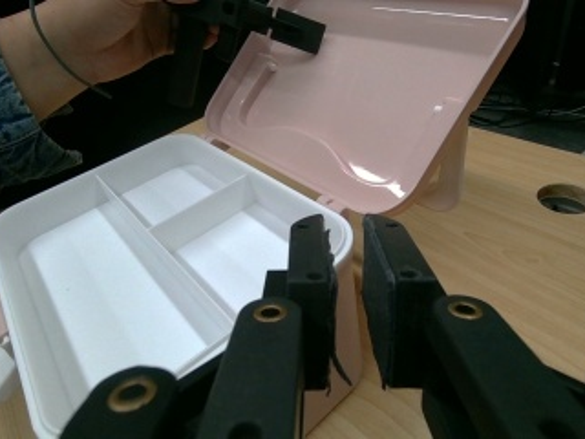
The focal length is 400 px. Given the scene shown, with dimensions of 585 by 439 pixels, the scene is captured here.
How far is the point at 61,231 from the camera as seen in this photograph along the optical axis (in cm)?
29.8

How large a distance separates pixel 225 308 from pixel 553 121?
1.945m

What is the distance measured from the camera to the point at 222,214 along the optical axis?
268 millimetres

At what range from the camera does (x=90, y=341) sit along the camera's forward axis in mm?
214

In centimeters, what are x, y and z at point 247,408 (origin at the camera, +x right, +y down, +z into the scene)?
(-0.5, 2.3, 4.9)

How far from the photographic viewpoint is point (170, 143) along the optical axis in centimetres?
33.1

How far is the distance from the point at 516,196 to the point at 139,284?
1.167 feet

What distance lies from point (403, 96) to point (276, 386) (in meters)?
0.249

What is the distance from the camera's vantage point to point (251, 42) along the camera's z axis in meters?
0.351

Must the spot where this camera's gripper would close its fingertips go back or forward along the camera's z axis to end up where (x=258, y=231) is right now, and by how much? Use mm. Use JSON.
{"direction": "forward", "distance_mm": 146}

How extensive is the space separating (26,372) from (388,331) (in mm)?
161

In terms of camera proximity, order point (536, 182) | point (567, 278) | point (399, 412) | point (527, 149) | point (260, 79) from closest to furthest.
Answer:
point (399, 412), point (567, 278), point (260, 79), point (536, 182), point (527, 149)

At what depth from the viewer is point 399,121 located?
0.262 meters

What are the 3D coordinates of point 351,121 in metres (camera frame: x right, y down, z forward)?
(0.043, -0.071, 0.286)

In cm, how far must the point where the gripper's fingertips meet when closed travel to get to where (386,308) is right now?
3.6

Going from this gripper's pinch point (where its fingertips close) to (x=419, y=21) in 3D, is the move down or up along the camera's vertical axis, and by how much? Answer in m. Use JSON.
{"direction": "up", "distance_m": 0.145}

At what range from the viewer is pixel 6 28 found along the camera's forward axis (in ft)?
0.991

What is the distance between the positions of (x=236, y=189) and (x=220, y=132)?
11.6 cm

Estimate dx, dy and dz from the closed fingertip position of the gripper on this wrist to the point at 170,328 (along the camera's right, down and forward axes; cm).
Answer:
(-7.8, 5.0, 9.9)

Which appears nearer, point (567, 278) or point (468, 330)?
point (468, 330)

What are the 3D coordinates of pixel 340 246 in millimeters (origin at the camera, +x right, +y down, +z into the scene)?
(24, 13, 198)

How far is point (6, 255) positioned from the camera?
26.2 cm

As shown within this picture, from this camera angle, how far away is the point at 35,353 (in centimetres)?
18.6

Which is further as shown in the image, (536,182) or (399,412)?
(536,182)

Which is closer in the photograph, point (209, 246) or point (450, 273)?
point (209, 246)

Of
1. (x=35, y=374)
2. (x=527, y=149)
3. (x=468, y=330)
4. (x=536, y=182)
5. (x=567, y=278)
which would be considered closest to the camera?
(x=468, y=330)

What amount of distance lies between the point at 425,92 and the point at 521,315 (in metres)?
0.180
